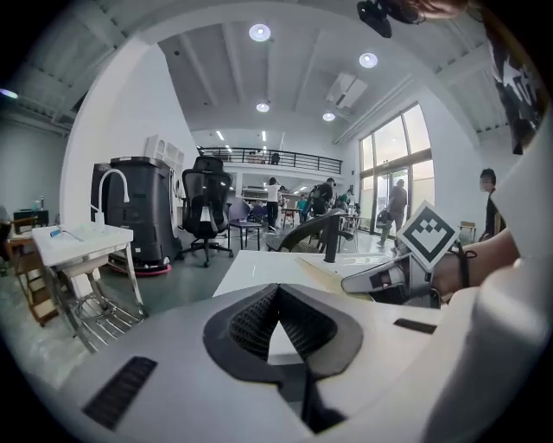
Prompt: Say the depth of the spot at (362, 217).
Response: 492 cm

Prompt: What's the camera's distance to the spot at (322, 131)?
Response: 580 cm

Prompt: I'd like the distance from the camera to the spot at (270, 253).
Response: 49 cm

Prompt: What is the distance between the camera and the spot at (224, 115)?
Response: 516 cm

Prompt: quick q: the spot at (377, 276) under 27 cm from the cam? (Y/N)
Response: Y

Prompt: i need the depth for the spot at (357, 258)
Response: 50 cm

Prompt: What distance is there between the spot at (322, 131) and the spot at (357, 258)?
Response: 744 cm

